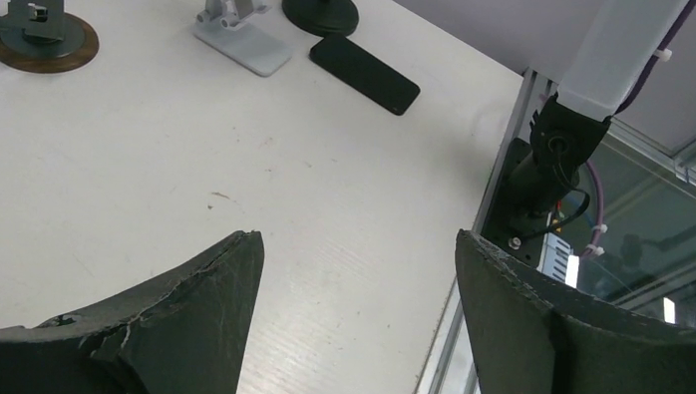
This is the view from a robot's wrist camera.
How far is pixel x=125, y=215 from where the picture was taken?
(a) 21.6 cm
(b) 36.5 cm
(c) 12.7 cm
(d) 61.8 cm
b

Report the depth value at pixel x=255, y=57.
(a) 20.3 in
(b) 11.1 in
a

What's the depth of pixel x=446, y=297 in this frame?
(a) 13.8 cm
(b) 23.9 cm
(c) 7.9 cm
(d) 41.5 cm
d

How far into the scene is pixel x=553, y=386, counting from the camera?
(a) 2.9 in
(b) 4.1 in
a

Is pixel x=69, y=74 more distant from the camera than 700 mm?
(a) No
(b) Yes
a

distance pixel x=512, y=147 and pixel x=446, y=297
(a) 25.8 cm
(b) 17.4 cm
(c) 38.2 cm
a

